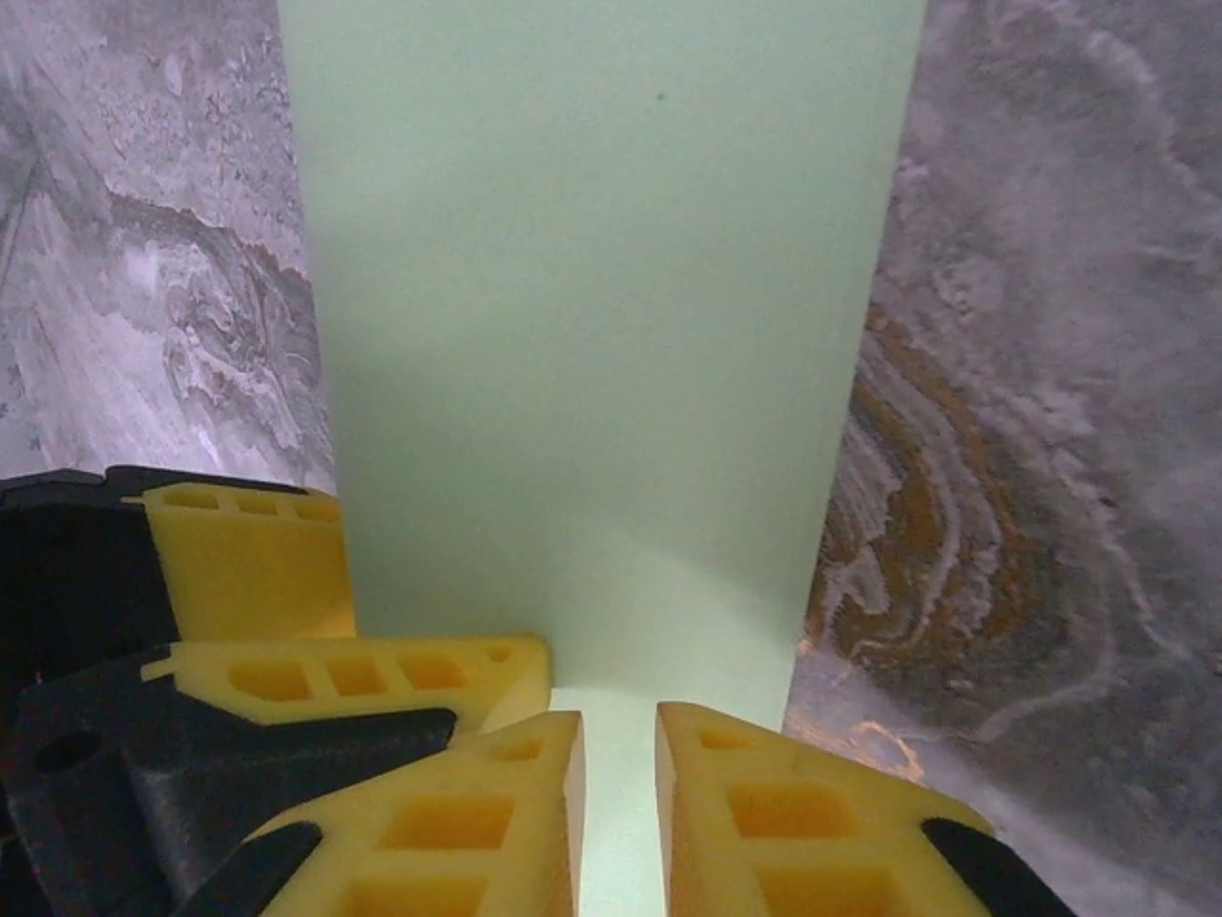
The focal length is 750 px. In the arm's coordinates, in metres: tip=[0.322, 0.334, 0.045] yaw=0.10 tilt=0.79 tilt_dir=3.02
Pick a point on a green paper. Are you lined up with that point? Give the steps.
Green paper: pixel (596, 218)
Spot straight below the gripper: (743, 659)
Offset right in the image ≈ -0.022 m
Offset up in the image ≈ 0.063 m
Image right, in the arm's axes = (cos(yaw), sin(yaw)) = (cos(0.10), sin(0.10)) = (0.995, 0.100)
Image up, in the arm's axes = (-sin(yaw), cos(yaw)) = (-0.100, 0.995)
Move = offset right · image right + offset up · image up = -0.022 · (0.995, 0.100) + 0.063 · (-0.100, 0.995) = (-0.028, 0.060) m
New position = tip + move = (0.322, 0.334) + (-0.028, 0.060) = (0.294, 0.394) m
Length of the move = √((-0.028)² + 0.060²) = 0.066 m
Lined up (within 0.02 m)? 0.066 ≥ 0.02, so no
